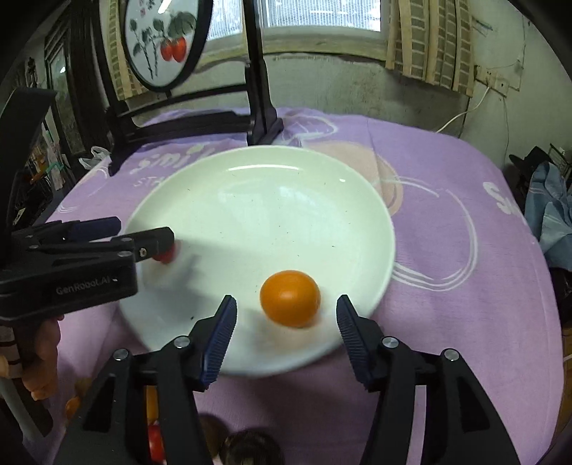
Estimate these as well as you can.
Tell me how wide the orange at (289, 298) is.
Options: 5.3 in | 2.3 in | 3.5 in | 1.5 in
1.5 in
